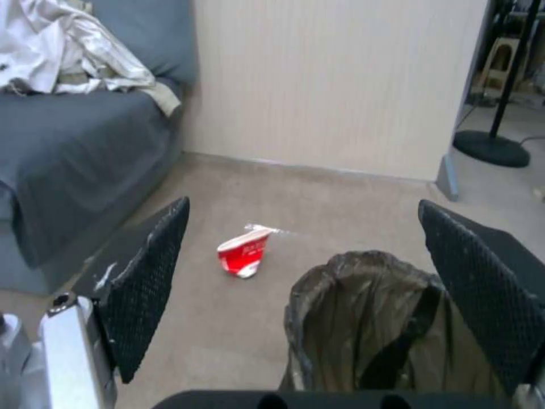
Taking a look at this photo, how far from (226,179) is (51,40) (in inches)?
24.99

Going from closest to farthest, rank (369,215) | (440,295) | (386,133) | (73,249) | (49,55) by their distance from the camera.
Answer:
(440,295) < (73,249) < (49,55) < (369,215) < (386,133)

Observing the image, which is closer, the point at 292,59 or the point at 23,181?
the point at 23,181

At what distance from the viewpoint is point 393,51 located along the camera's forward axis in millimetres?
1085

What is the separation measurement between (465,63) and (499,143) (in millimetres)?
782

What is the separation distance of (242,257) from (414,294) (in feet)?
1.50

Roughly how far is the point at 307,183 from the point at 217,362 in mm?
727

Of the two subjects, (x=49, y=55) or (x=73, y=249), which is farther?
(x=49, y=55)

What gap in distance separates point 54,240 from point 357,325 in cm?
62.3

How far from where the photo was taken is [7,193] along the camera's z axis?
0.50 metres

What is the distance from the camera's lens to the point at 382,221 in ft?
3.28

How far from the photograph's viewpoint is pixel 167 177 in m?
1.11

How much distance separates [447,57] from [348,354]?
41.04 inches

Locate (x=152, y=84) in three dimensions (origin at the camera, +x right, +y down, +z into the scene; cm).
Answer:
(-41.6, -31.7, 94.8)

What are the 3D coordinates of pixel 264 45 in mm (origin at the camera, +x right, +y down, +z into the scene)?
(-41, -487, 1111)

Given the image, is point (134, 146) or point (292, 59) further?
point (292, 59)

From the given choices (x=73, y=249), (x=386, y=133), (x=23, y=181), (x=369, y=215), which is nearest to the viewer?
(x=23, y=181)

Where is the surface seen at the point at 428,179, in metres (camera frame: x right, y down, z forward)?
(0.694, -0.095, 1.255)

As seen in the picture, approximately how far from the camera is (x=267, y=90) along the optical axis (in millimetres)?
1171

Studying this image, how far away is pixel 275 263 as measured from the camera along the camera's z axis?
802 mm

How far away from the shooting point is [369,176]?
1263mm

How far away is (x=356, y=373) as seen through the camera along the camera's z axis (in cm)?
45.5

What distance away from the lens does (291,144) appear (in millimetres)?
1245
